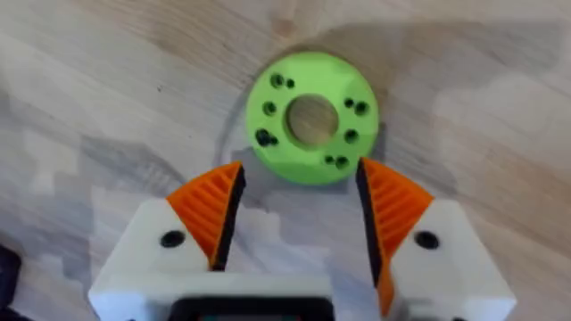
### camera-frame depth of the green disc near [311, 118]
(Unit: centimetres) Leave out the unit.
23.6

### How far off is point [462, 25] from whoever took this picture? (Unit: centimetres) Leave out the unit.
20.8

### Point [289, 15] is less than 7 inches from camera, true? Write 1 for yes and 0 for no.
0

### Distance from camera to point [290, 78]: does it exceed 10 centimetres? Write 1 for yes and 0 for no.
1

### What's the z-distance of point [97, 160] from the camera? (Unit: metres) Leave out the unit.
0.272

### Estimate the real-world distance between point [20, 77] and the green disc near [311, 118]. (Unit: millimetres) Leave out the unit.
239

